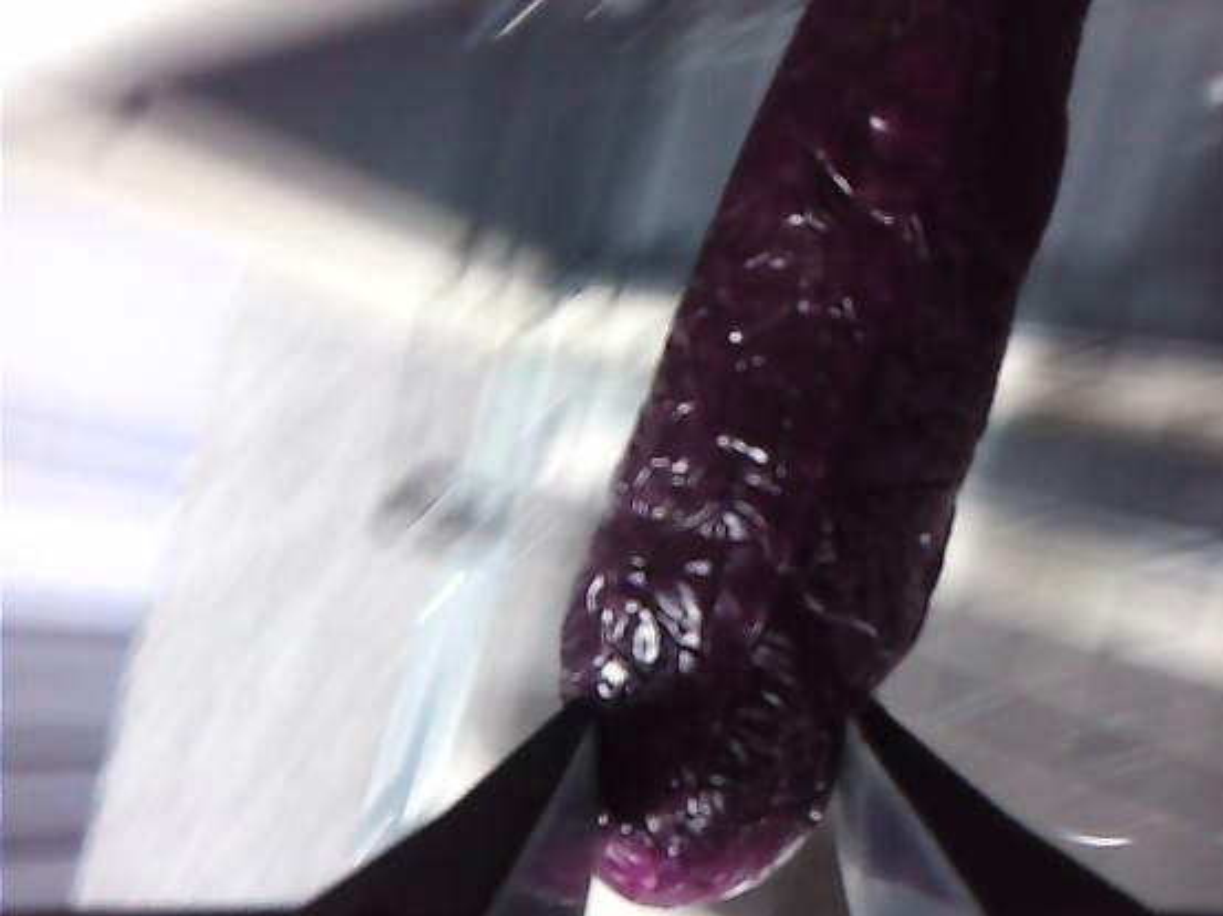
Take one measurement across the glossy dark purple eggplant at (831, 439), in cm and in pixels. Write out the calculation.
Physical span: about 4.0 cm
Endpoints: (656, 377), (958, 485)
Span in pixels = sqrt((958 - 656)^2 + (485 - 377)^2) = 321 px
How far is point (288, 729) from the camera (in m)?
0.439
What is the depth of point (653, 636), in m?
0.115
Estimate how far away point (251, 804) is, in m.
0.451
